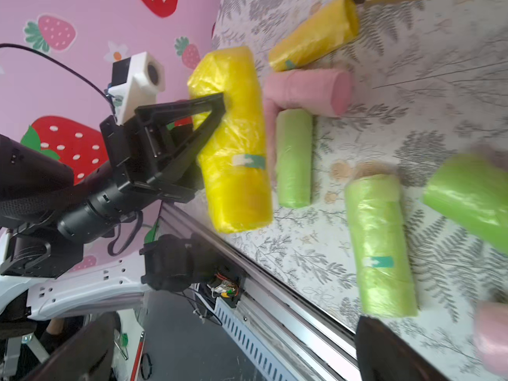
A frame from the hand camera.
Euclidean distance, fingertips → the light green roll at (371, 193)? About 9.8 inches
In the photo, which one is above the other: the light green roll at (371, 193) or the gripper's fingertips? The light green roll at (371, 193)
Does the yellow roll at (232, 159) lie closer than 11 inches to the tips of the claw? Yes
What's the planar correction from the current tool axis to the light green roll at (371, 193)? Right 6.0 inches; down 1.7 inches
